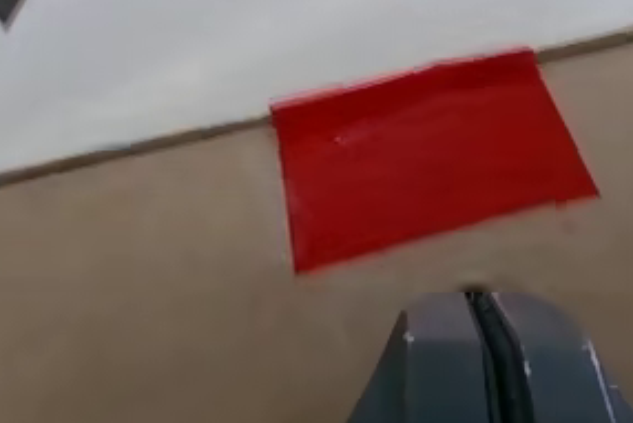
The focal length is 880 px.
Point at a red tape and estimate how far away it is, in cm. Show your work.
Location: (430, 151)
Edges: (285, 189), (560, 118)
Span in pixels = √((560 - 285)² + (189 - 118)²) = 284 px
Actual span ≈ 4.3 cm
Depth = focal length × actual span / span in pixels = 880 × 4.3 / 284 = 13.3 cm
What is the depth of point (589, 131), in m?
0.131
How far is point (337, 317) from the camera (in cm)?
11.3
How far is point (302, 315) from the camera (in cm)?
11.5
